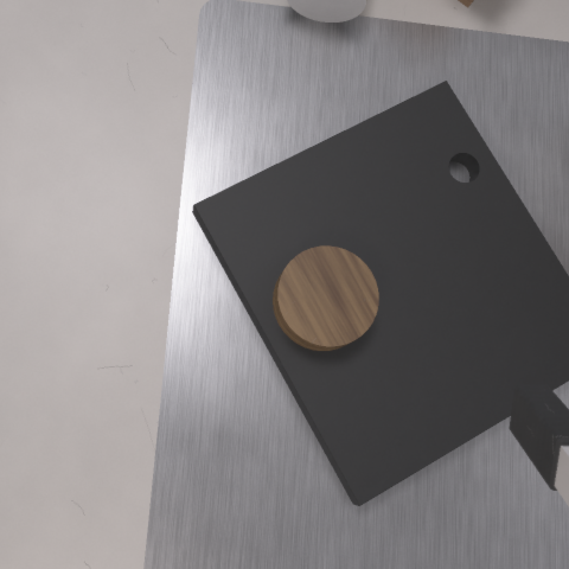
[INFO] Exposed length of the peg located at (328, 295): 1.7 centimeters
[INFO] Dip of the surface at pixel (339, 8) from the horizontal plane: 90 degrees
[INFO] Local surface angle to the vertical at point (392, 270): 90 degrees
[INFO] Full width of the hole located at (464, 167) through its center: 1.7 centimeters
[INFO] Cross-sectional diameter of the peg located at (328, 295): 5.0 centimeters
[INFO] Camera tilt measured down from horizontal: 75 degrees
